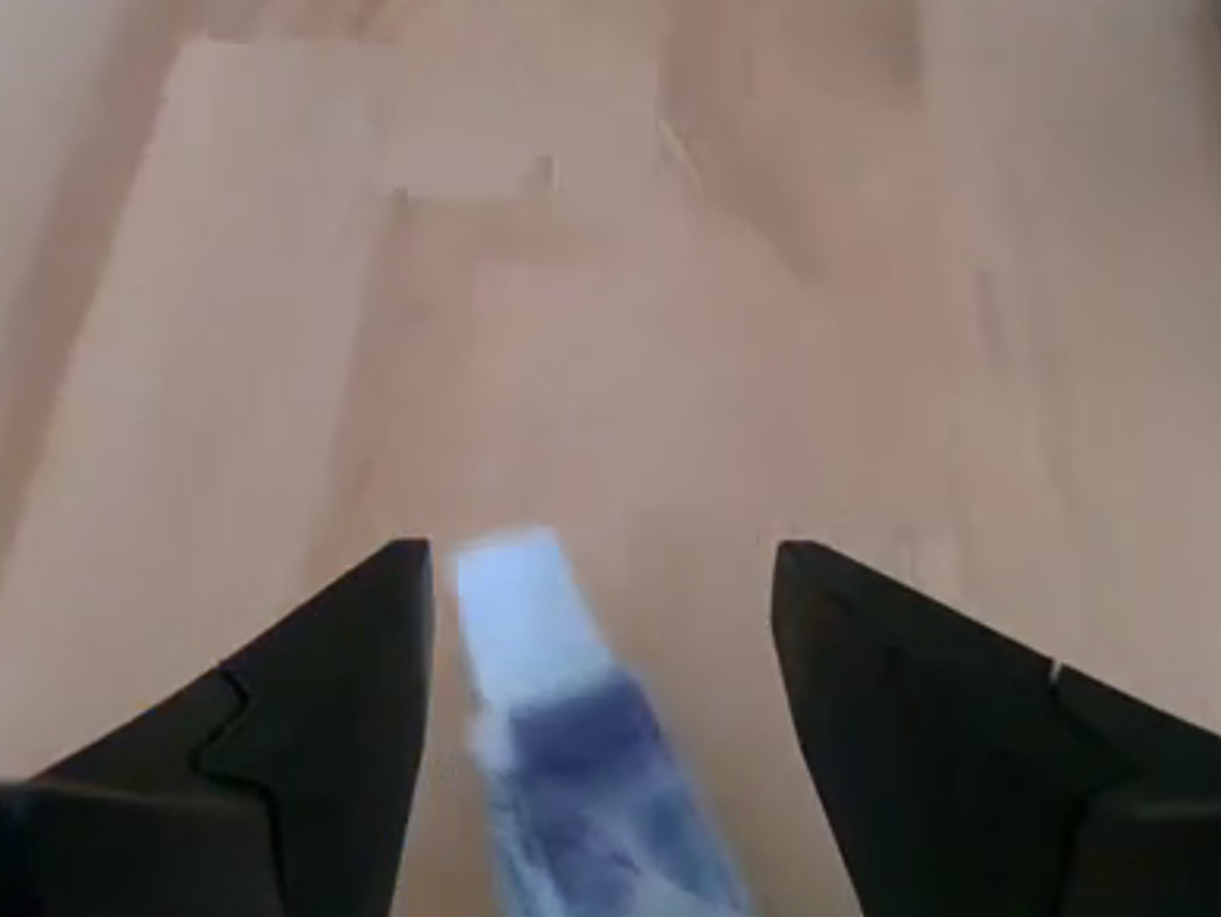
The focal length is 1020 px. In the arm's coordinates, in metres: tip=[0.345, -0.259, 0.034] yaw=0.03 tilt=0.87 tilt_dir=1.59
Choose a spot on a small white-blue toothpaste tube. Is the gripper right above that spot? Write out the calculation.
Small white-blue toothpaste tube: pixel (623, 893)
Going straight down, the gripper lands at: (598, 652)
Gap right in the picture ≈ 0.001 m
Gap up in the picture ≈ -0.028 m
Picture right, in the arm's axes = (cos(yaw), sin(yaw)) = (cos(0.03), sin(0.03)) = (1.000, 0.030)
Picture up, in the arm's axes = (-sin(yaw), cos(yaw)) = (-0.030, 1.000)
Move = gap right * picture right + gap up * picture up = 0.001 * (1.000, 0.030) + (-0.028) * (-0.030, 1.000) = (0.002, -0.028) m
Goal = tip + move = (0.345, -0.259) + (0.002, -0.028) = (0.347, -0.287) m
Length of the move = sqrt(0.002^2 + (-0.028)^2) = 0.028 m
Lined up (within 0.02 m)? 0.028 >= 0.02, so no
